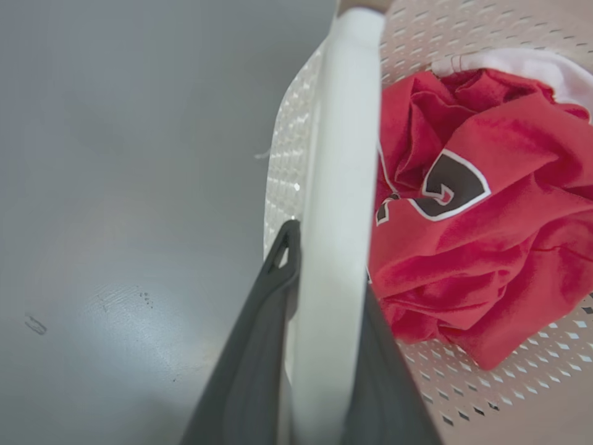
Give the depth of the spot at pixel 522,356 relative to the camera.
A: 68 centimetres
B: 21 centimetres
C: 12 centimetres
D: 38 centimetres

B

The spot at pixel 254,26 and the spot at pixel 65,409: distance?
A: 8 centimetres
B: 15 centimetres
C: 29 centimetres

C

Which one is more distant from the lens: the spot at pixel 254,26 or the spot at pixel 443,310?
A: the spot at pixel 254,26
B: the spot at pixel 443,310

A

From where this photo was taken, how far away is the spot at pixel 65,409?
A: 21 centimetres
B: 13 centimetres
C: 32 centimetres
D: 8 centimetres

A

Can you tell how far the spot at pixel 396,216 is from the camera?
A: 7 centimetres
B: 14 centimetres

B

